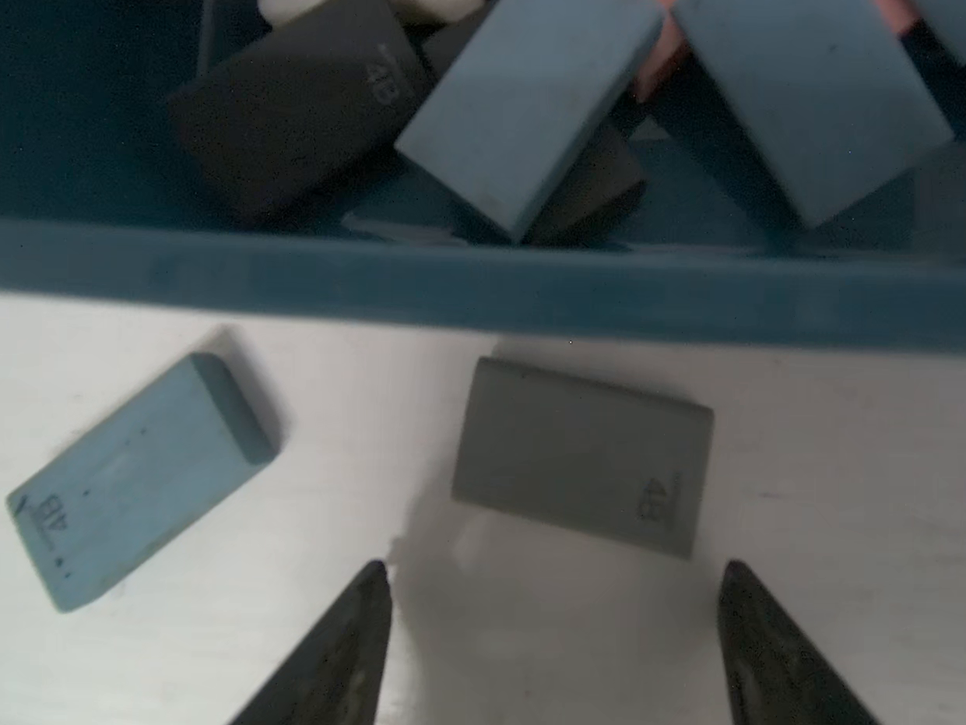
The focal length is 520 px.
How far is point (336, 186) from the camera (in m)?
0.10
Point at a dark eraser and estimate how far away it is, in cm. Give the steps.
Pixel: (314, 97)
Edge pixels: (201, 168), (408, 40)
Apparent size = √((408 - 201)² + (168 - 40)²) = 243 px
Real size ≈ 4.4 cm
Distance from the camera = focal length × real size / apparent size = 520 × 4.4 / 243 = 9.4 cm
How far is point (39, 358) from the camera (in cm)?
11.2
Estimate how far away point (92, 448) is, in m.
0.10
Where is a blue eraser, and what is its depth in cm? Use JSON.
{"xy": [802, 55], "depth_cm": 8.3}
